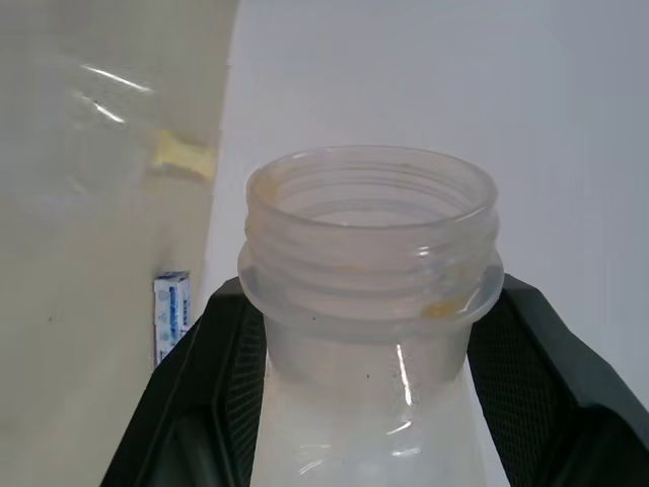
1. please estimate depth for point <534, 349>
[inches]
About 2.5in from the camera.
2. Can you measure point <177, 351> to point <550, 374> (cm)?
~5.9cm
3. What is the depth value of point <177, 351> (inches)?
Its depth is about 2.6in.
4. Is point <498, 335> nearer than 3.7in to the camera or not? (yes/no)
yes
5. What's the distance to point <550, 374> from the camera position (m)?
Roughly 0.061m from the viewpoint.
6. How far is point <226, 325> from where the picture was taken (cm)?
Looks like 6.8cm.
